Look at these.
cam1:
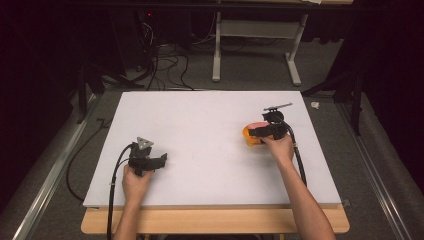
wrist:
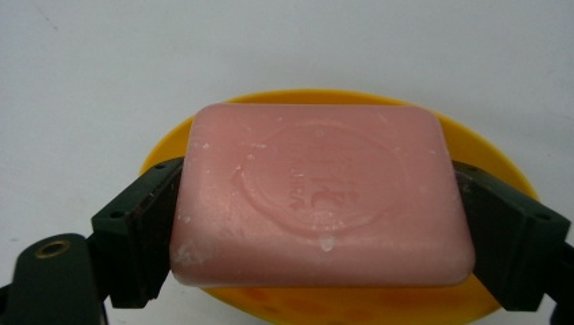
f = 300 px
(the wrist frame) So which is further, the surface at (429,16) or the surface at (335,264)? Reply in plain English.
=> Of the surface at (429,16) and the surface at (335,264), the one sitting further away is the surface at (429,16).
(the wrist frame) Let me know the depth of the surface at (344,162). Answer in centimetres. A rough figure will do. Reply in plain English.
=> The depth of the surface at (344,162) is 8 centimetres.
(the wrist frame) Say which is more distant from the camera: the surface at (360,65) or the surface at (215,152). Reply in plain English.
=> Of the surface at (360,65) and the surface at (215,152), the one with the larger depth is the surface at (360,65).
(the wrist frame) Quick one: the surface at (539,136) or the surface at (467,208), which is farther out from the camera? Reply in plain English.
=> Of the surface at (467,208) and the surface at (539,136), the camera is farther from the surface at (539,136).
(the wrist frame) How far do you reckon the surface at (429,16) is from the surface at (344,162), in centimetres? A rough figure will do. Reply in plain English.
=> A straight line from the surface at (429,16) to the surface at (344,162) would be 14 centimetres long.
